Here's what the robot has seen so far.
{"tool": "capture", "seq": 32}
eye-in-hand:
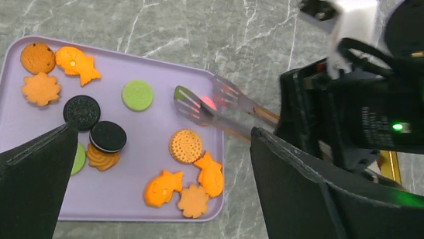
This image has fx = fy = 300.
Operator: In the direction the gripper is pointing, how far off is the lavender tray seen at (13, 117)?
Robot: 0.125 meters
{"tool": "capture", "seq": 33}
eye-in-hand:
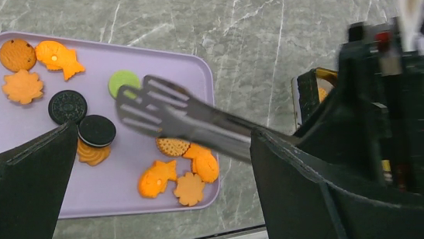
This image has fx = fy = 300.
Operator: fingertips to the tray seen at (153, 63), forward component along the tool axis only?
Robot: 0.239 meters
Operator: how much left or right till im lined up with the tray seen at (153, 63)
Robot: Left: 0.028 meters
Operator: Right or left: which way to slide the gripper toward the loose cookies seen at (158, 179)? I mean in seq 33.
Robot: Left
